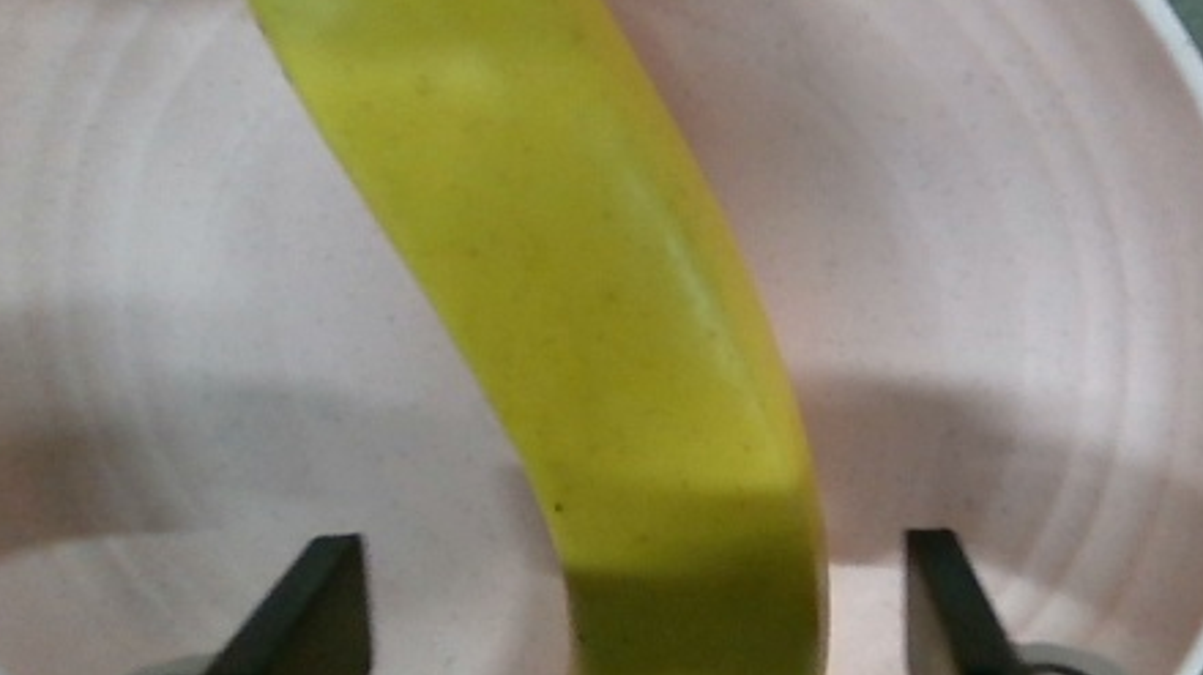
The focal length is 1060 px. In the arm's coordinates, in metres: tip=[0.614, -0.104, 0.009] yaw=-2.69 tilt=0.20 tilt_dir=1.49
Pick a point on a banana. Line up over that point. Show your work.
Banana: at (460, 61)
Spot straight below the gripper: (636, 572)
Offset right in the image ≈ -0.012 m
Offset up in the image ≈ 0.086 m
Image right, in the arm's axes = (cos(yaw), sin(yaw)) = (cos(-2.69), sin(-2.69)) = (-0.900, -0.436)
Image up, in the arm's axes = (-sin(yaw), cos(yaw)) = (0.436, -0.900)
Move = offset right * image right + offset up * image up = -0.012 * (-0.900, -0.436) + 0.086 * (0.436, -0.900) = (0.048, -0.072) m
Goal = tip + move = (0.614, -0.104) + (0.048, -0.072) = (0.662, -0.176) m
Distance to move = sqrt(0.048^2 + (-0.072)^2) = 0.087 m
Lined up already (within 0.02 m)? 0.087 >= 0.02, so no
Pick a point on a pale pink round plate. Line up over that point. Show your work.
Pale pink round plate: at (143, 359)
Spot straight below the gripper: (636, 572)
Offset right in the image ≈ -0.076 m
Offset up in the image ≈ 0.034 m
Image right, in the arm's axes = (cos(yaw), sin(yaw)) = (cos(-2.69), sin(-2.69)) = (-0.900, -0.436)
Image up, in the arm's axes = (-sin(yaw), cos(yaw)) = (0.436, -0.900)
Move = offset right * image right + offset up * image up = -0.076 * (-0.900, -0.436) + 0.034 * (0.436, -0.900) = (0.083, 0.003) m
Goal = tip + move = (0.614, -0.104) + (0.083, 0.003) = (0.697, -0.101) m
Distance to move = sqrt(0.083^2 + 0.003^2) = 0.083 m
Lined up already (within 0.02 m)? 0.083 >= 0.02, so no
